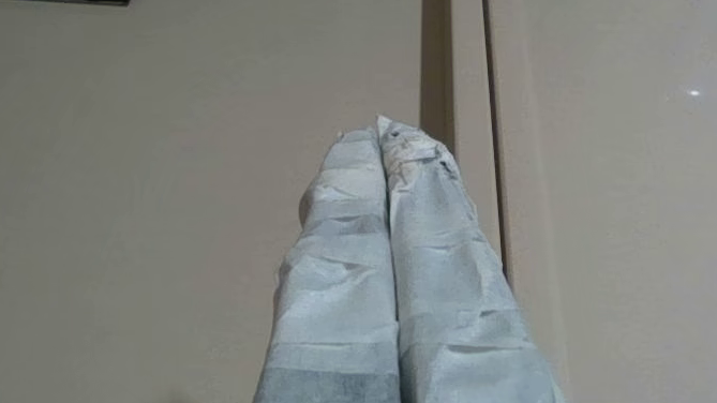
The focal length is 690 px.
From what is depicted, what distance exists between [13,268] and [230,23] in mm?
148

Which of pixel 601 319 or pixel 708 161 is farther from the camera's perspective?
pixel 708 161

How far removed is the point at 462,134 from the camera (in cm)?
24.5

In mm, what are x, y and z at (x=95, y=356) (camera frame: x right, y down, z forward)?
(-84, 49, 212)

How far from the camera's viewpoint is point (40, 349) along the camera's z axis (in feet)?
0.70

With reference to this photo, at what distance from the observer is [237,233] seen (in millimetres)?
243

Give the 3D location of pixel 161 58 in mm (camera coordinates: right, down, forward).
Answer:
(-89, -64, 296)

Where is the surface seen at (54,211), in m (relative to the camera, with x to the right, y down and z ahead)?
(-0.113, 0.004, 0.244)

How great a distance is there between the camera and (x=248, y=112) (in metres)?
0.28

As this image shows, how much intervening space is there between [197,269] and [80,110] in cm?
9.5

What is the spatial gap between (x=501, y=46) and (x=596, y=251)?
0.09m

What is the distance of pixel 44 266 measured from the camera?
230 mm

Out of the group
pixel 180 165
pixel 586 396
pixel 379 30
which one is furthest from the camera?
pixel 379 30

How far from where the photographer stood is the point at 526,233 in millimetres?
225

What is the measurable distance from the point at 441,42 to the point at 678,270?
139mm

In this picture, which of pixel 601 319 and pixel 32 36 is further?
pixel 32 36

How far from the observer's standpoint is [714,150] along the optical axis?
0.28 meters

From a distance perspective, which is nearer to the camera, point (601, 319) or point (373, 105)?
point (601, 319)

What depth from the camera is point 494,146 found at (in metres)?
0.25

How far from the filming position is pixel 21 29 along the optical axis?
0.30 m

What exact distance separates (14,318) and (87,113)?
0.09m

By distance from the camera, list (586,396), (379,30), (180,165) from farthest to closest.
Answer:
(379,30), (180,165), (586,396)

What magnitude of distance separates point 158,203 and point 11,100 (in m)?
0.09
